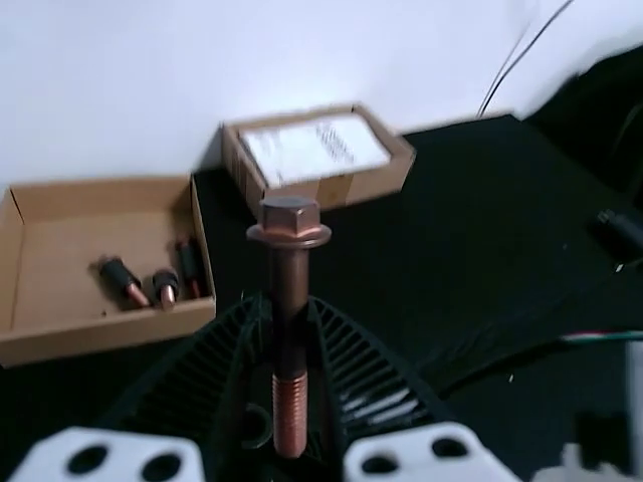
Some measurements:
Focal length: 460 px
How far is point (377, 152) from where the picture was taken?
It's 0.500m away.
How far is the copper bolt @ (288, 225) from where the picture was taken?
It's 0.126m away.
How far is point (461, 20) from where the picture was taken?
It's 0.532m away.
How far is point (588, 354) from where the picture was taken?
It's 0.414m away.
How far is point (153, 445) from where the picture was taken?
It's 0.072m away.
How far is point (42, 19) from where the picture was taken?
It's 0.345m away.
